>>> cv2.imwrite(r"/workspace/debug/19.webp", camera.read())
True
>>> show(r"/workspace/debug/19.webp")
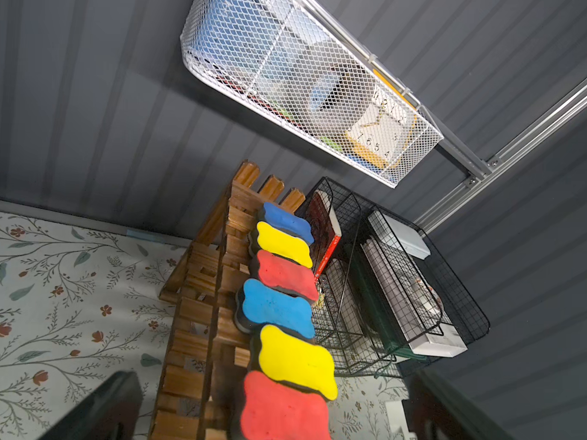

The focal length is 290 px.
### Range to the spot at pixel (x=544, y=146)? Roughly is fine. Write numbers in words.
seventy-two centimetres

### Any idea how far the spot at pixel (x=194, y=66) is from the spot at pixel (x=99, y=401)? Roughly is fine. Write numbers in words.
twenty-nine centimetres

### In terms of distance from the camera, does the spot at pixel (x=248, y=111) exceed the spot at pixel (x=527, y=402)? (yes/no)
no

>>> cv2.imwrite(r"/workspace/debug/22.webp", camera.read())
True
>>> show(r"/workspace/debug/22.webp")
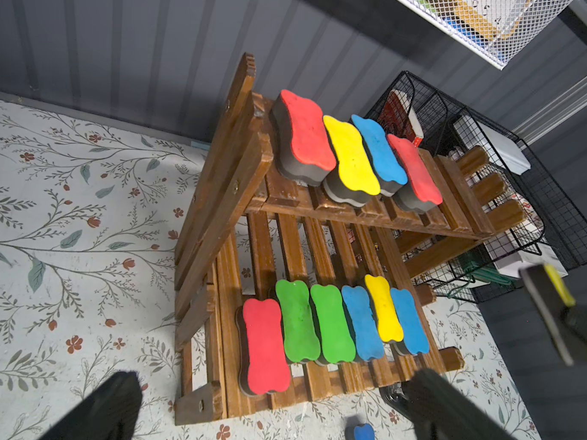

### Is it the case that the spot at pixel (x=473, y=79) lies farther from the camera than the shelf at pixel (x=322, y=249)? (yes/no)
yes

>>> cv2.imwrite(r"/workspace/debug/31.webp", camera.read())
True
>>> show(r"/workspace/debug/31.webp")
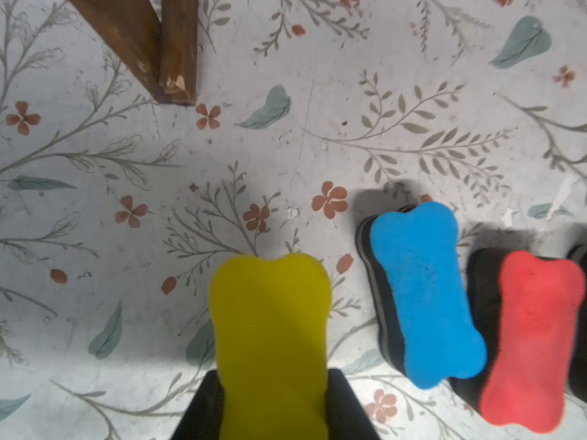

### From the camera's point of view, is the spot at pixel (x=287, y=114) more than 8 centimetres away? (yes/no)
yes

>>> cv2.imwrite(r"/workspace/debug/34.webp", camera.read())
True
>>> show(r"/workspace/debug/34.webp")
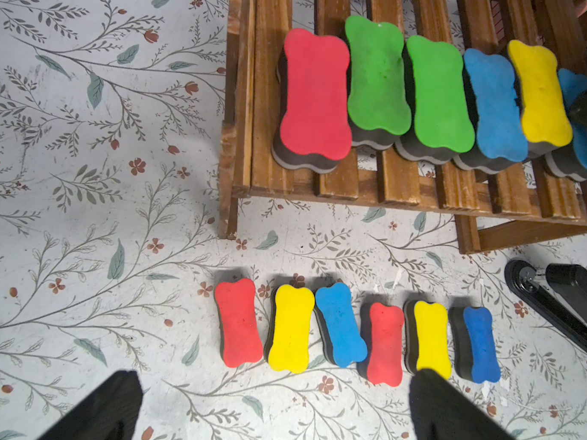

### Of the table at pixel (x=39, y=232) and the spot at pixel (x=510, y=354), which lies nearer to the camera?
the table at pixel (x=39, y=232)

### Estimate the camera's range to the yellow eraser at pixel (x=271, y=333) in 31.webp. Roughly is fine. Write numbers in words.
eight centimetres

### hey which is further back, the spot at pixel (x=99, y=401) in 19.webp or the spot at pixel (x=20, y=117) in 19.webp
the spot at pixel (x=20, y=117) in 19.webp

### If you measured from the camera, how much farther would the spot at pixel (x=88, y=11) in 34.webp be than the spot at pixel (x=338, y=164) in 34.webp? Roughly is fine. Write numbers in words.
fifteen centimetres

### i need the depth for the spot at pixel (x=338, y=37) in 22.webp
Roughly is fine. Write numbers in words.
forty-seven centimetres

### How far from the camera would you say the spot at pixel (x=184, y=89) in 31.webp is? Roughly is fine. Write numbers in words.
eleven centimetres

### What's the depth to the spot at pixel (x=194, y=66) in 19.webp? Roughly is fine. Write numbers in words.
twenty-nine centimetres

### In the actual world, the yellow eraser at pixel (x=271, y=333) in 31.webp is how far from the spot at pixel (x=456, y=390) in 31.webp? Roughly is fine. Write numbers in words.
eleven centimetres

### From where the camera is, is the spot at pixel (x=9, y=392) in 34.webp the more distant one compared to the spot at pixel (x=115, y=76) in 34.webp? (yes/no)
no

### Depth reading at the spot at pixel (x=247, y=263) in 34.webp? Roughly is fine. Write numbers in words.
twenty-nine centimetres

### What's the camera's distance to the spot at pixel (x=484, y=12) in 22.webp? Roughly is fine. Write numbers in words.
thirty-six centimetres

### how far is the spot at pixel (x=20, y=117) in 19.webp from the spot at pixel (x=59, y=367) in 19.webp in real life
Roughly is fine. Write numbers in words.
thirty-two centimetres

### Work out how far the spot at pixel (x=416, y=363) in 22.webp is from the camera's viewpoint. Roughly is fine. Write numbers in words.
thirty-three centimetres

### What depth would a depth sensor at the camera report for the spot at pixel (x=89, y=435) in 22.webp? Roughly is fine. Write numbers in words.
seven centimetres

